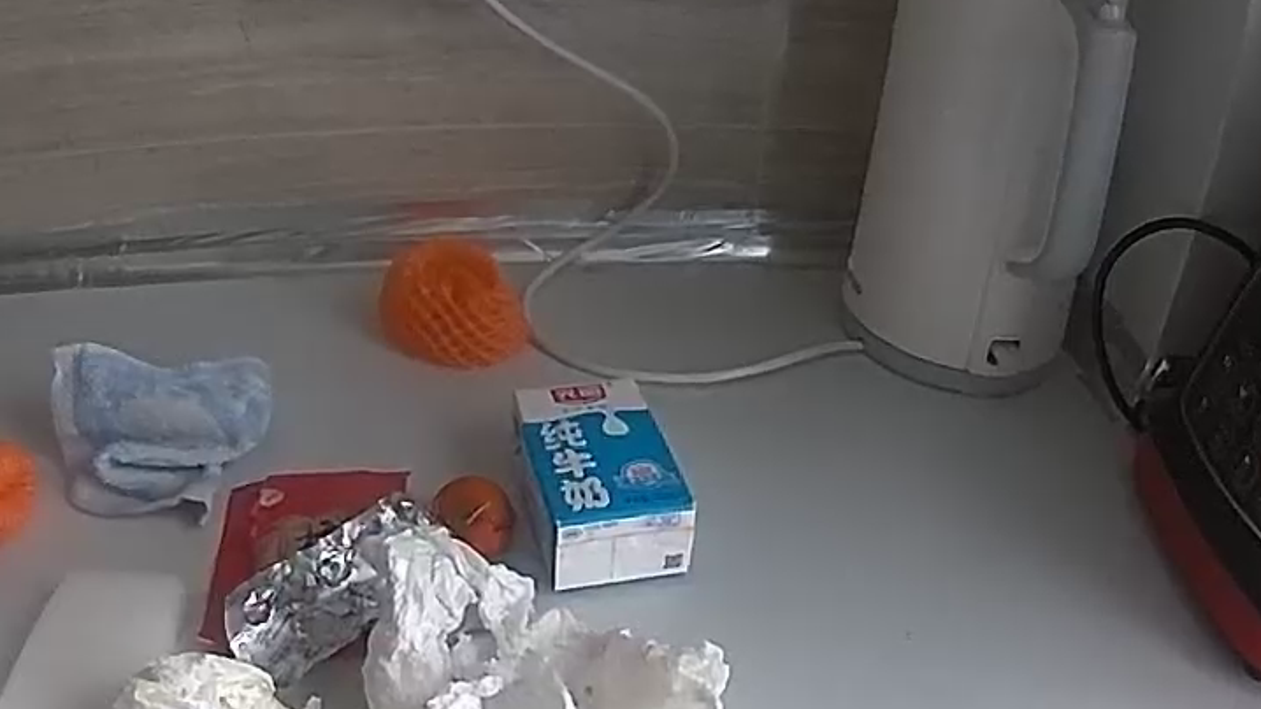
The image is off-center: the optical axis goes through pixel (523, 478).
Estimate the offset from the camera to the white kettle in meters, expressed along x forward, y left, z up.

(0.486, -0.248, 0.203)

